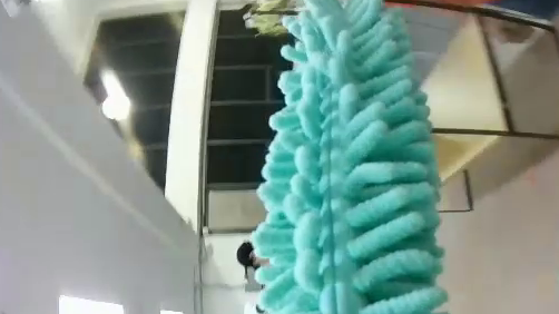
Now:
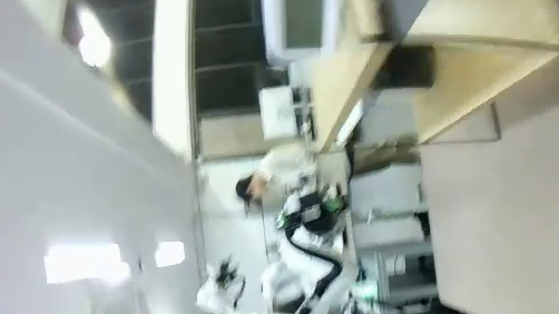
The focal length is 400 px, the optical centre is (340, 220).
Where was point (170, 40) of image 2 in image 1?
[185, 112]
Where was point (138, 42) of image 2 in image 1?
[156, 109]
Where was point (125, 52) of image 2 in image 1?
[143, 116]
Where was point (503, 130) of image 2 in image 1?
[475, 203]
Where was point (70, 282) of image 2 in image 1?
out of view
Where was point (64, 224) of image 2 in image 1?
[75, 274]
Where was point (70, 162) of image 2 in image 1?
[86, 216]
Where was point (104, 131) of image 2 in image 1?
[118, 192]
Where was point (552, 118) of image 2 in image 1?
[511, 189]
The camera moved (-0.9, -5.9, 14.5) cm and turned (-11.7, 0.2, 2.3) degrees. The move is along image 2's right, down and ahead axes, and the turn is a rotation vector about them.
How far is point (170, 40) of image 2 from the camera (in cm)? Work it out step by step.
Same point in image 1: (185, 112)
Lens distortion: too large to triangulate
Depth ~ 522.1 cm
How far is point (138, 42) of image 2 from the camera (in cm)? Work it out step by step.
Same point in image 1: (156, 109)
Lens distortion: too large to triangulate
Depth ~ 508.6 cm
